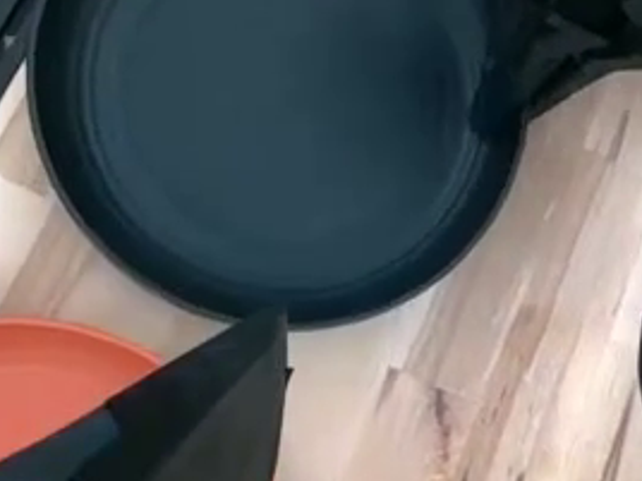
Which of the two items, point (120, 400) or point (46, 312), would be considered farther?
point (46, 312)

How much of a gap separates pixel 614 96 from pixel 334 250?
153mm

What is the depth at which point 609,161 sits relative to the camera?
34.5cm

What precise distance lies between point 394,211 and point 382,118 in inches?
1.55

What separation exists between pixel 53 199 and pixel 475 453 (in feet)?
0.654

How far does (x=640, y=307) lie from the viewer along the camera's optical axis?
1.119 feet

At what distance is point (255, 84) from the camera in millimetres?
317

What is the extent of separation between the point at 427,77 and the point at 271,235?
0.305ft

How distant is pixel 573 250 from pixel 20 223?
0.230m

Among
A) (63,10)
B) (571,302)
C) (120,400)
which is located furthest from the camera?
(571,302)

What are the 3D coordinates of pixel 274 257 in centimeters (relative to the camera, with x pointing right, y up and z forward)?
(-1.8, -0.6, 31.2)

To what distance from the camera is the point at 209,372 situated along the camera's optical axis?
0.275ft

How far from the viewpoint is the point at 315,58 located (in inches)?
12.57

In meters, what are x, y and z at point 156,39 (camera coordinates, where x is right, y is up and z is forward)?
(-0.064, 0.080, 0.312)

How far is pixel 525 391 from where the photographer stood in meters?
0.331

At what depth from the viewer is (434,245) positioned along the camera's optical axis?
0.314 meters

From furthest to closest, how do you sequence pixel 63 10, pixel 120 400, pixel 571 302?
pixel 571 302, pixel 63 10, pixel 120 400

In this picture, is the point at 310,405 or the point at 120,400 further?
the point at 310,405

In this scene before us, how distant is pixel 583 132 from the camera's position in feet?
1.129

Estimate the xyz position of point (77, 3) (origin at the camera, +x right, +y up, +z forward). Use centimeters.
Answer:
(-9.2, 9.1, 30.1)

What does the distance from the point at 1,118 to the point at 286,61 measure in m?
0.113

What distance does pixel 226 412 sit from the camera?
0.078 m

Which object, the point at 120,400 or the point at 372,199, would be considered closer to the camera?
the point at 120,400
